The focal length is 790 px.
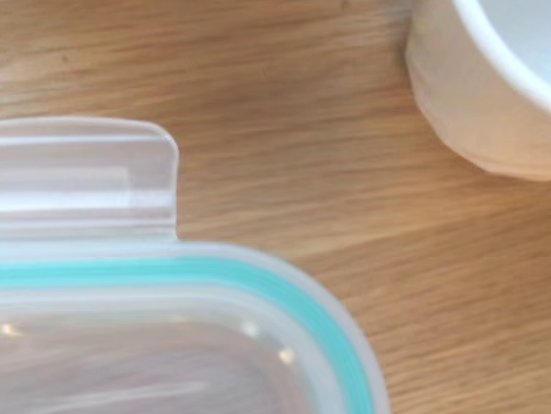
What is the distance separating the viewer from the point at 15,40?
22.7 cm

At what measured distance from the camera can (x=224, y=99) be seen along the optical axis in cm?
22.6

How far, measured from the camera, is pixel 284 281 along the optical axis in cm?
22.0

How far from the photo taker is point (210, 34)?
22.9cm

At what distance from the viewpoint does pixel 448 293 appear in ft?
0.723

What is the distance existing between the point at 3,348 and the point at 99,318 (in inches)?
1.07

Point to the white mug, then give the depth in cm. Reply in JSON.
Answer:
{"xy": [550, 37], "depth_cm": 22.9}

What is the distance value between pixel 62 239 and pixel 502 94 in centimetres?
12.8

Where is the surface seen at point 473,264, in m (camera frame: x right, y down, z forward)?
(0.056, 0.016, 0.222)

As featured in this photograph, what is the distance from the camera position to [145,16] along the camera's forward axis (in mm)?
229

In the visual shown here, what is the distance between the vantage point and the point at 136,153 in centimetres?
22.3

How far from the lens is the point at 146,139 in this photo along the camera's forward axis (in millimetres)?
224

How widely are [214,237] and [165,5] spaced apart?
0.223ft

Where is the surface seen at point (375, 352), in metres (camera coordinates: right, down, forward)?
(0.028, 0.040, 0.218)

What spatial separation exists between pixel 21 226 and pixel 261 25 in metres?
0.088
